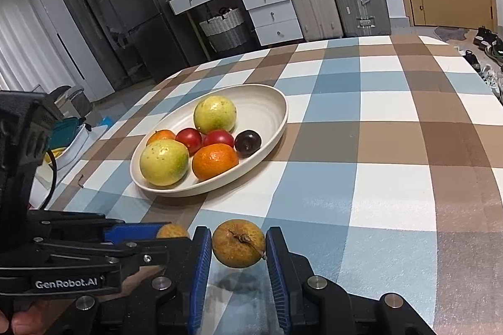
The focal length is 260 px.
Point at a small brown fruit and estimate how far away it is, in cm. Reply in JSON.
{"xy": [237, 240], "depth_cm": 11.6}
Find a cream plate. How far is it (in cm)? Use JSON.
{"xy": [261, 105], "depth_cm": 31.8}
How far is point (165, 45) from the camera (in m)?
2.050
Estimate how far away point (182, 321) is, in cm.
6.4
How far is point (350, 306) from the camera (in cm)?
6.3
